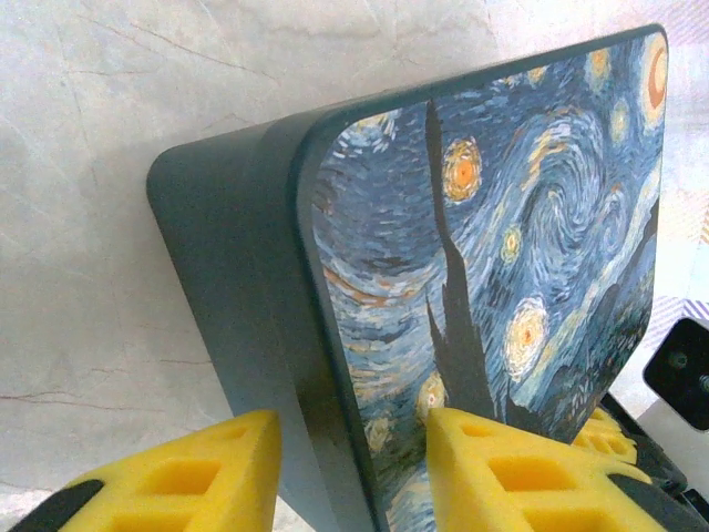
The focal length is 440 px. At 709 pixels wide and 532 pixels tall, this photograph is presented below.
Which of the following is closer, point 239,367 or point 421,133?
point 421,133

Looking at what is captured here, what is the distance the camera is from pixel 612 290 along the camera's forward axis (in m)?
0.15

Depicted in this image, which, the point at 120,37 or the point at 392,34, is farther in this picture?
the point at 392,34

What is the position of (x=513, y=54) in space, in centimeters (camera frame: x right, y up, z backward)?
(8.7, 11.2, -22.7)

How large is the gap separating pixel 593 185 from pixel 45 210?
0.483 feet

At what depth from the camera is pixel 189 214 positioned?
9.6 cm

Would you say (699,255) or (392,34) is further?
(699,255)

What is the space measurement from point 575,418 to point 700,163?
561 millimetres

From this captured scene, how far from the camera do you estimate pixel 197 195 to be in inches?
3.51

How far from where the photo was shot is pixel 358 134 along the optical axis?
67 millimetres

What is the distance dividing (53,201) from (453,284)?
0.10m

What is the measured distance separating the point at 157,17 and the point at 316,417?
108mm

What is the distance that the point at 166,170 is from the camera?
0.353ft

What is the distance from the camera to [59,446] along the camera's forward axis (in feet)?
0.37

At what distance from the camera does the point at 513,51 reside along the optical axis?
22.6cm

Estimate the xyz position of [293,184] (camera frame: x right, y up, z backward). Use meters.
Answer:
(-0.008, 0.012, -0.061)

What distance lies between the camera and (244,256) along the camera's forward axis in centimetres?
8.0

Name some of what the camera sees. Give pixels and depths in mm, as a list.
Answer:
- box (499,244): 98 mm
